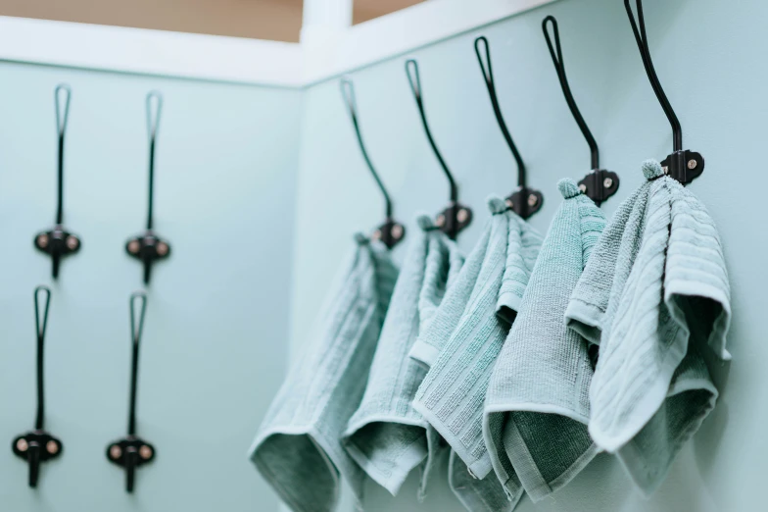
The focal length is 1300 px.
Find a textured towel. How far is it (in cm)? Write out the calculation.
Position in the image: (651, 326)
Endpoints: (643, 490), (660, 167)
Span in the image = √((660 − 643)² + (490 − 167)²) = 323 px
Real span ≈ 21.0 cm
Depth = focal length × real span / span in the image = 1300 × 21.0 / 323 = 84.5 cm
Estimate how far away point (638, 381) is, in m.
0.814
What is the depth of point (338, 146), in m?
1.203
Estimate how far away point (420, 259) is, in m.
1.044
